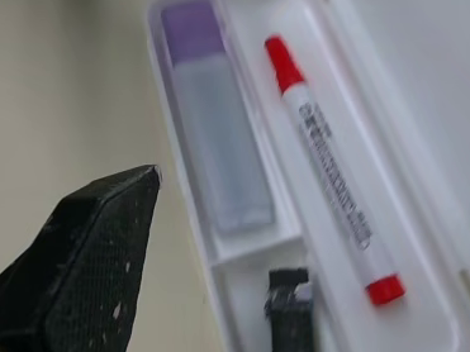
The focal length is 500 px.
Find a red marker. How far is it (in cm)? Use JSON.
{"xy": [374, 266], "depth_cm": 19.4}
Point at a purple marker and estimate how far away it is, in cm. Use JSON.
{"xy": [222, 150], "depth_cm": 22.1}
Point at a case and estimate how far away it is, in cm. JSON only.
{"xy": [456, 42], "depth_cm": 19.2}
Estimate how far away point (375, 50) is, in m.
0.231
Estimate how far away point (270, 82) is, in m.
0.240
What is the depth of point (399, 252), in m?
0.200
